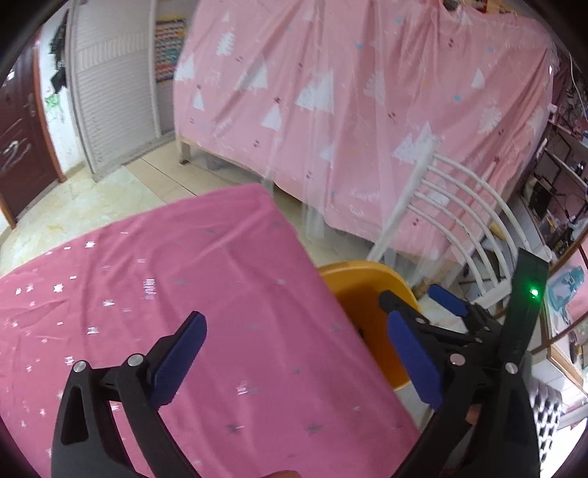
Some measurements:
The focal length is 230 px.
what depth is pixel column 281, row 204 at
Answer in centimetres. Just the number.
136.5

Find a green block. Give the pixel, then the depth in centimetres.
Not in this picture.

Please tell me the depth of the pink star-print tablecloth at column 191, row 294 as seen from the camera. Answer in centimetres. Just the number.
19.0

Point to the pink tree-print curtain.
column 349, row 110

